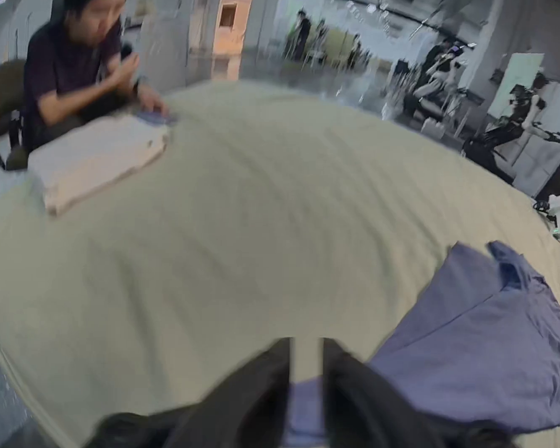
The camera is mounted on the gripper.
Input: Depth estimate for the spot at <377, 122>, please. (Unit: centimetres)
Output: 77.5 cm
Input: Going by depth from the camera, is the spot at <283, 129> the nearer one relative to the spot at <397, 129>?
Output: yes
Input: Is the spot at <286, 66> farther from the camera than the spot at <248, 52>?
Output: no
Input: Can you tell how far the spot at <193, 273> is from the camera, in centimetres?
Output: 24.0 cm
Input: Could you estimate how far the spot at <396, 239> is from the camera, in centimetres?
Output: 32.1 cm
